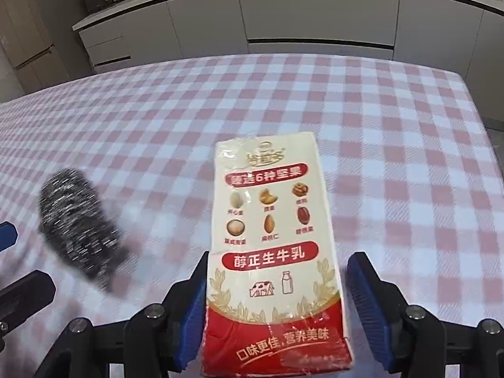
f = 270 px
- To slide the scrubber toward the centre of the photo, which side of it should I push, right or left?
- Left
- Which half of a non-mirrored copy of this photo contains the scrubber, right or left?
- Left
